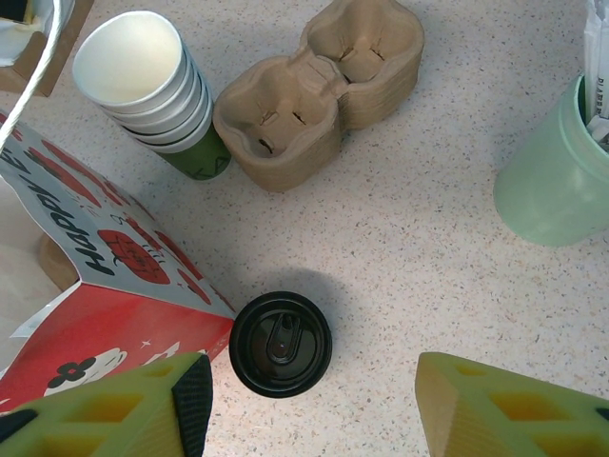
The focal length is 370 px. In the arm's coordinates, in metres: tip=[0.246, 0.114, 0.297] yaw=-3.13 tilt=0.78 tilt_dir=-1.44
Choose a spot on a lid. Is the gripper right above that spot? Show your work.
Lid: pixel (281, 343)
Going straight down, the gripper lands at: (345, 358)
Offset right in the picture ≈ -0.056 m
Offset up in the picture ≈ 0.014 m
Picture right, in the arm's axes = (cos(yaw), sin(yaw)) = (cos(-3.13), sin(-3.13)) = (-1.000, -0.012)
Picture up, in the arm's axes = (-sin(yaw), cos(yaw)) = (0.012, -1.000)
Move = offset right × picture right + offset up × picture up = -0.056 × (-1.000, -0.012) + 0.014 × (0.012, -1.000) = (0.056, -0.013) m
Target = tip + move = (0.246, 0.114) + (0.056, -0.013) = (0.302, 0.101) m
Distance to move = √(0.056² + (-0.013)²) = 0.057 m
Lined up (within 0.02 m)? 0.057 ≥ 0.02, so no
